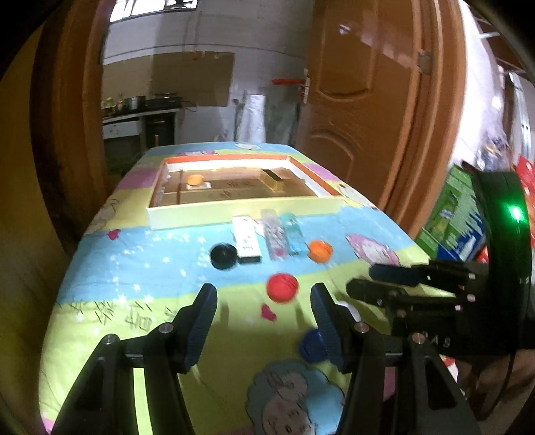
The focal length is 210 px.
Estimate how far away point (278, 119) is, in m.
1.663
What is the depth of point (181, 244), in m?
0.230
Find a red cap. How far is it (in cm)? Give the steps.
Pixel: (283, 286)
Opposite edges: (266, 287), (298, 287)
Size in pixels = 298 - 266 = 32 px
True size: about 3.0 cm
Depth = focal length * true size / size in pixels = 210 * 3.0 / 32 = 19.7 cm
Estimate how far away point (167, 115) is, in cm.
142.7
